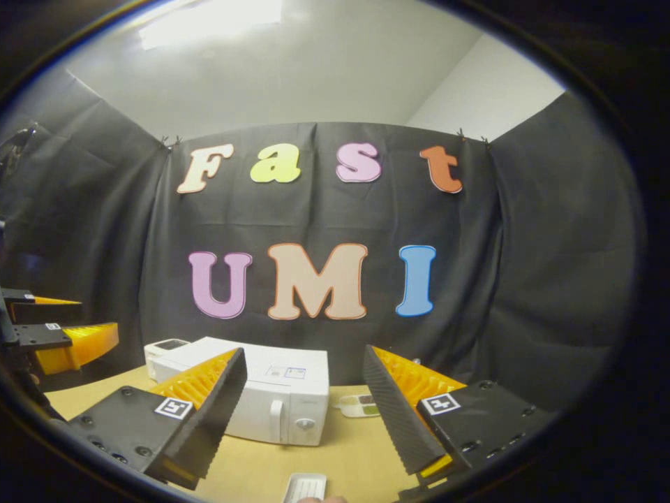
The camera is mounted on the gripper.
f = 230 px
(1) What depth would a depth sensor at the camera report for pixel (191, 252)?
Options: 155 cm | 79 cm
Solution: 79 cm
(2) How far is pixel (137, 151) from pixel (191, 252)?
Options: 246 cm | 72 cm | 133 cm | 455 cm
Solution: 72 cm
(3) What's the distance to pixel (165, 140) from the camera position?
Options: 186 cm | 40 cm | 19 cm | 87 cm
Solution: 87 cm
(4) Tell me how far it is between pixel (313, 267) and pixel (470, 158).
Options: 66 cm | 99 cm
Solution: 99 cm
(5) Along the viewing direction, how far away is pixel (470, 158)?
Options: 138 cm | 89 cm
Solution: 89 cm
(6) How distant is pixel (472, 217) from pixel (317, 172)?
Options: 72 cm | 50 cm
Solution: 72 cm
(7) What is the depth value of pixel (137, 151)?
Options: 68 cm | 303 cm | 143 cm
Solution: 68 cm
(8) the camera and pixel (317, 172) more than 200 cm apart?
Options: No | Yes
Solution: No
